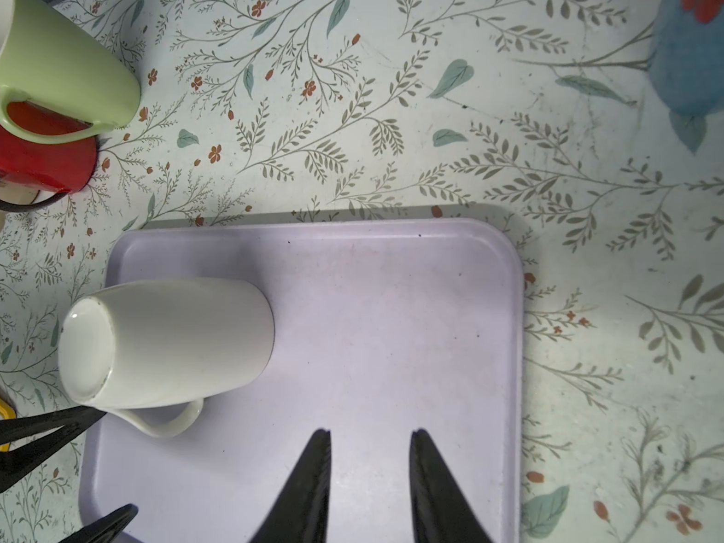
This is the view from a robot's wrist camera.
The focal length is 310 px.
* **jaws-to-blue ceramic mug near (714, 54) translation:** 13.7 cm right, then 10.3 cm up, then 8.1 cm forward
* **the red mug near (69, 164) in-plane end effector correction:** 32.7 cm left, then 3.2 cm up
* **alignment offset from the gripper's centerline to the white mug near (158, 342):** 11.3 cm left, then 2.0 cm down
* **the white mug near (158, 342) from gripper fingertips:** 13.6 cm
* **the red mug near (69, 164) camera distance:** 34.0 cm
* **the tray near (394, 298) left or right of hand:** Right
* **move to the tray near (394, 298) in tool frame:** 1.8 cm right, then 2.2 cm down, then 11.6 cm forward
